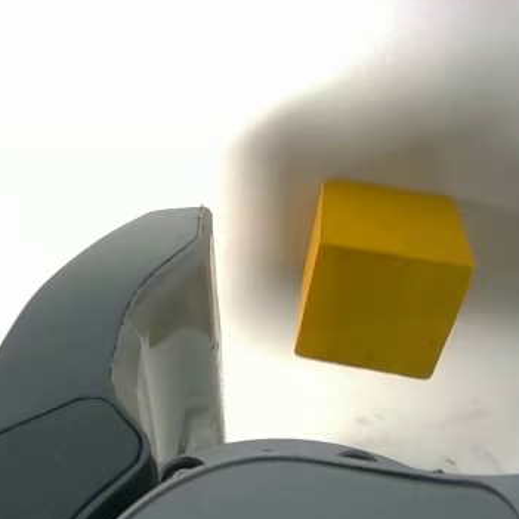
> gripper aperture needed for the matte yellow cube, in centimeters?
My estimate is 4.1 cm.
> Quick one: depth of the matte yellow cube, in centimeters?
Around 14.8 cm.
